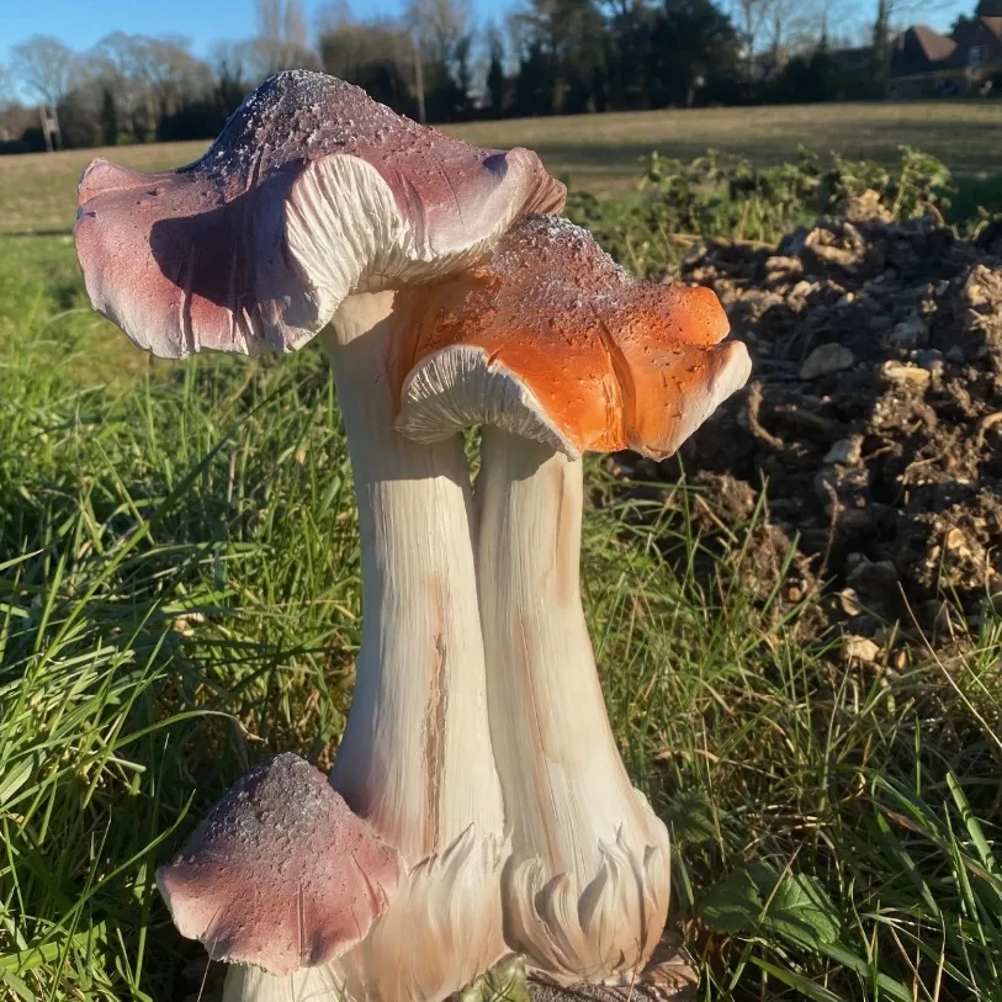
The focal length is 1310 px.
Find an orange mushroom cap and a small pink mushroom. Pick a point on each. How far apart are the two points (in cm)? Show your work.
Orange mushroom cap: at (562, 348), depth ≈ 57.7 cm
Small pink mushroom: at (280, 870), depth ≈ 62.3 cm
Gap across the image ≈ 27.4 cm
Depth gap = 62.3 - 57.7 = 4.6 cm
Total distance = √(gap across the image² + depth gap²) = √(27.4² + 4.6²) = 27.8 cm
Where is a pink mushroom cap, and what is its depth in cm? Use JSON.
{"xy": [290, 218], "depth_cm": 51.2}
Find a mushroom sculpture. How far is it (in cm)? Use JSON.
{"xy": [433, 557], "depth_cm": 65.9}
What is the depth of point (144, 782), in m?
0.848
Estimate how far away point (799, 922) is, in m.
0.722
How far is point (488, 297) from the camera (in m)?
0.597
